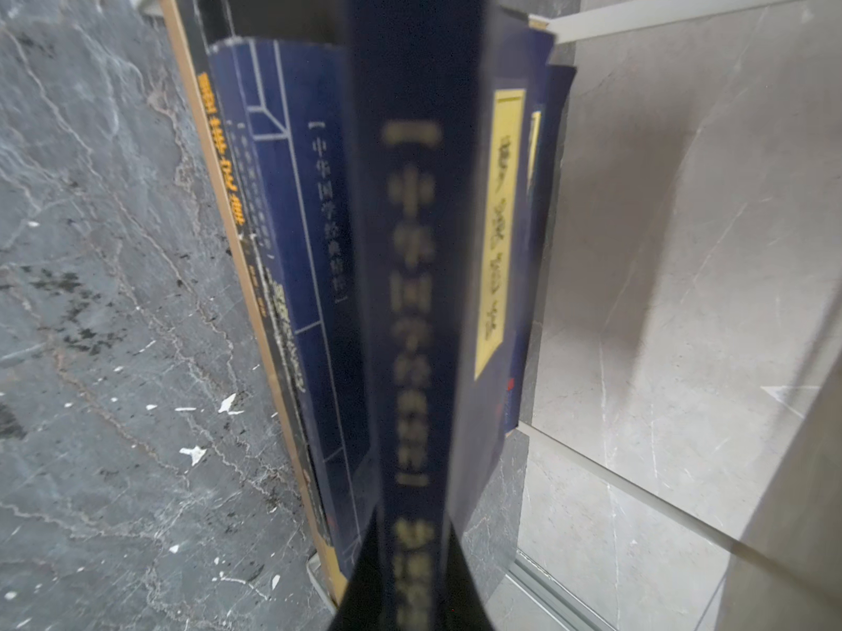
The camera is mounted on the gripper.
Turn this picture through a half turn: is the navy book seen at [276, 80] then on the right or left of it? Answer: right
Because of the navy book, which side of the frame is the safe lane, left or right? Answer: right
